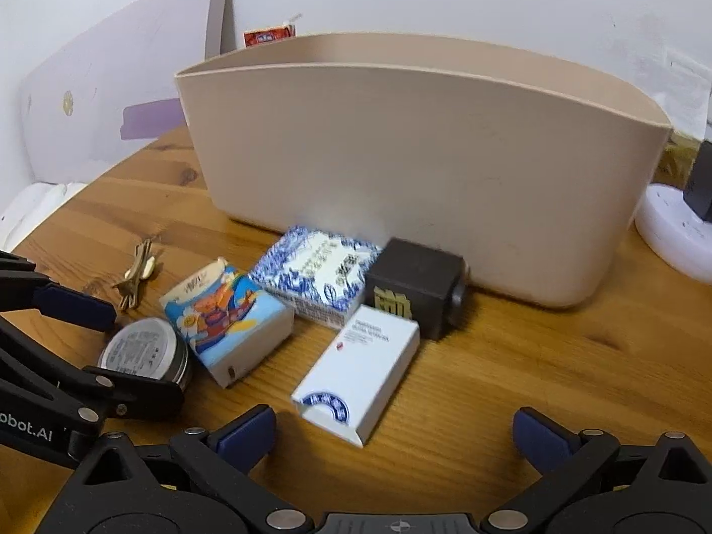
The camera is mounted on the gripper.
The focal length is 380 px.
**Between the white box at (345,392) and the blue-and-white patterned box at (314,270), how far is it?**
approximately 68 millimeters

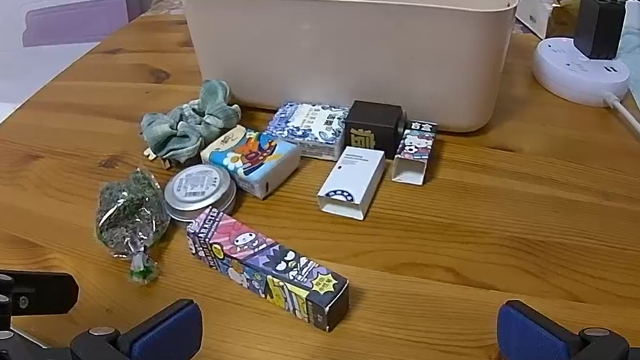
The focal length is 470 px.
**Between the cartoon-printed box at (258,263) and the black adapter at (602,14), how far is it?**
approximately 414 millimeters

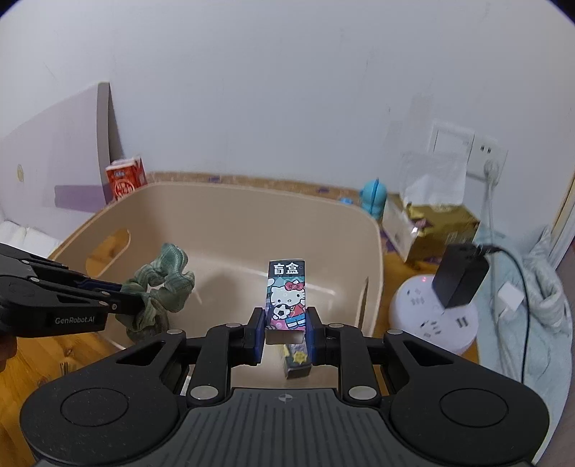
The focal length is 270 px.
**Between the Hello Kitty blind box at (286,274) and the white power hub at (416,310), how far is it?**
approximately 183 millimeters

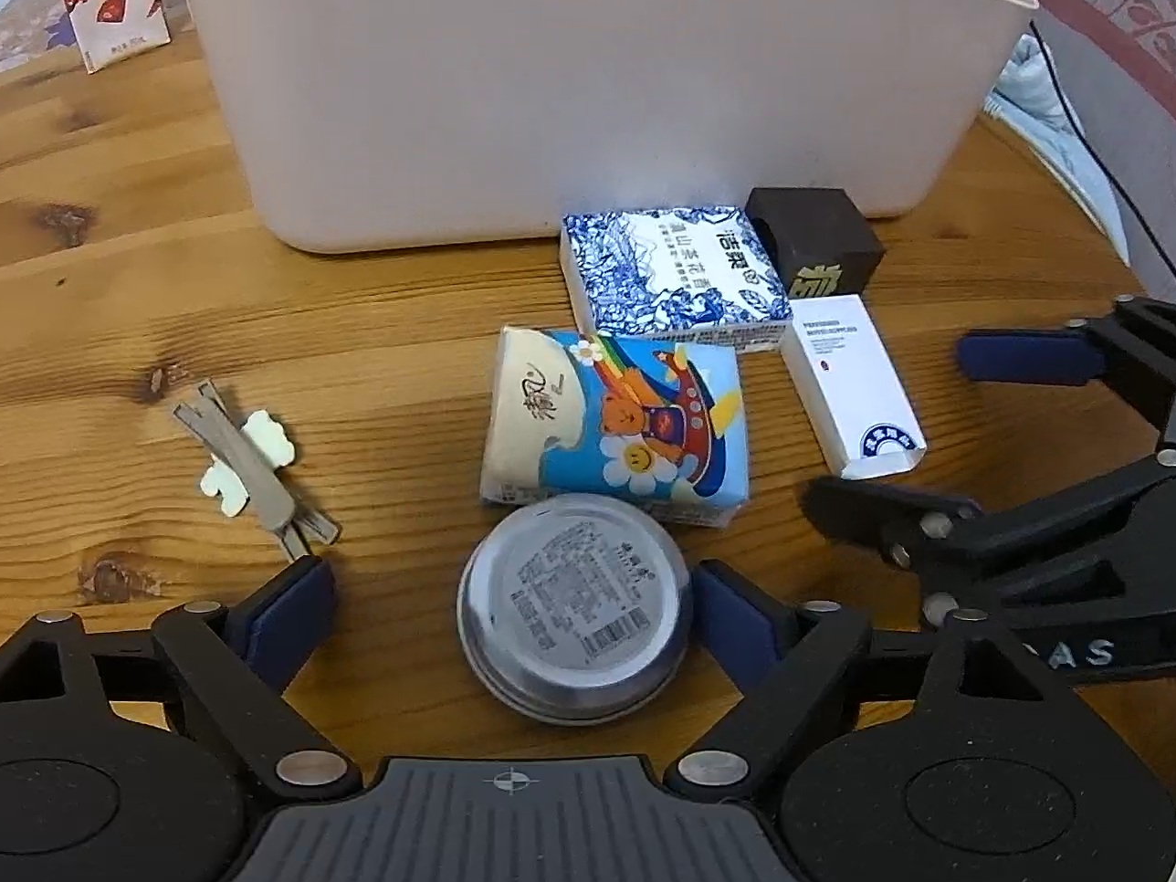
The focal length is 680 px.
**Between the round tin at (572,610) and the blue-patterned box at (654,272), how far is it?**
approximately 101 millimeters

